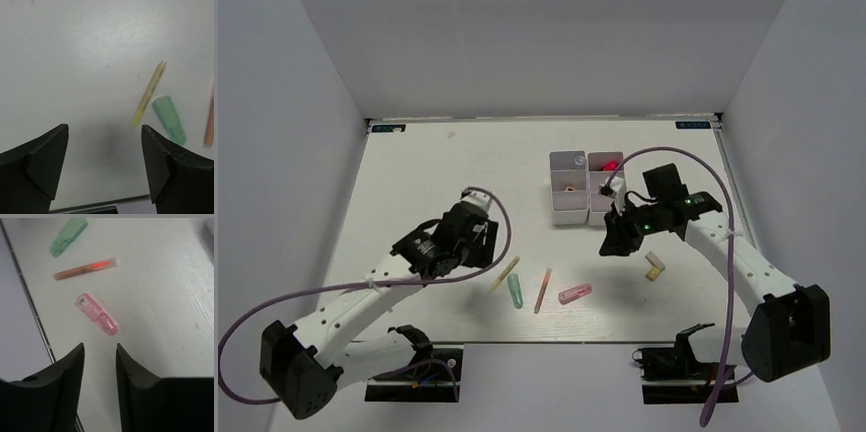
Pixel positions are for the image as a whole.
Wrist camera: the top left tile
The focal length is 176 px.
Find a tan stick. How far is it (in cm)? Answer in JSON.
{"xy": [149, 93], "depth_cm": 26.3}
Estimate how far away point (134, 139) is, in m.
0.285
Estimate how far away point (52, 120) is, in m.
0.286
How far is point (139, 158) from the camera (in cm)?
29.1
